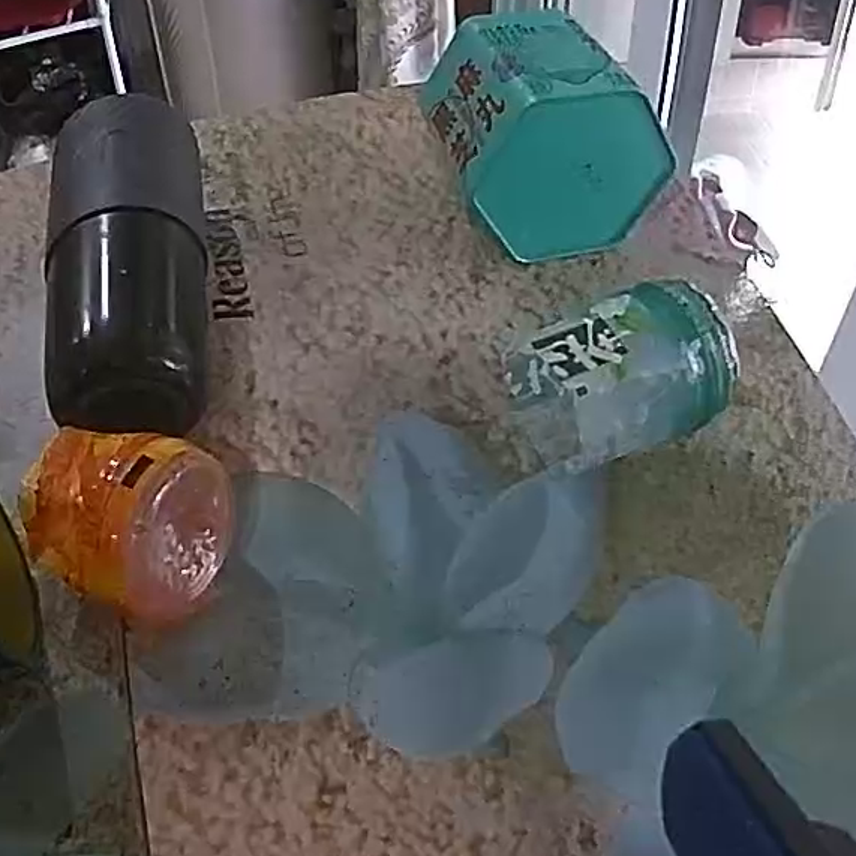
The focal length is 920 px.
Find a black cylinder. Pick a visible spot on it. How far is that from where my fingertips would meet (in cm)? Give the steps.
Where the fingertips would meet: at (323, 729), depth: about 12.9 cm
Black cylinder: at (126, 194), depth: about 38.8 cm
Ahead = object depth - fingertip depth = 38.8 - 12.9 = 25.9 cm
Right of the fingertips: about -8.5 cm
Down from the fingertips: about -16.1 cm
Distance = sqrt(ahead^2 + right^2 + down^2) = sqrt(25.9^2 + (-8.5)^2 + (-16.1)^2) = 31.7 cm
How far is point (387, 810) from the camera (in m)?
0.297
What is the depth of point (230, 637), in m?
0.341
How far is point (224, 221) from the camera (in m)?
0.484
